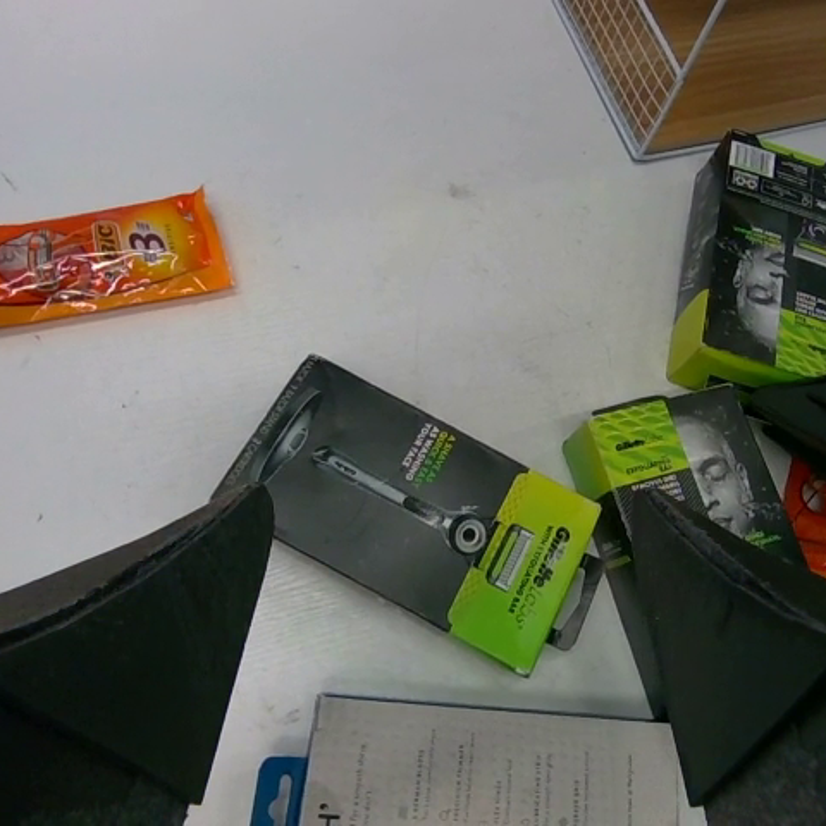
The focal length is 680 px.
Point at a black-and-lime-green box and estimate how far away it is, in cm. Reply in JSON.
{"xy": [689, 446], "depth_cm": 38.6}
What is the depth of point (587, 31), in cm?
54.8
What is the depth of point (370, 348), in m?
0.435
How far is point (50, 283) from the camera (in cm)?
39.4
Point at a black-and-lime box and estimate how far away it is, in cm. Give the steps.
Location: (470, 541)
Edges: (260, 423), (567, 594)
Size in pixels = √((567 - 260)² + (594 - 423)²) = 351 px
Physical size ≈ 18.2 cm
Distance = focal length · physical size / size in pixels = 680 · 18.2 / 351 = 35.3 cm
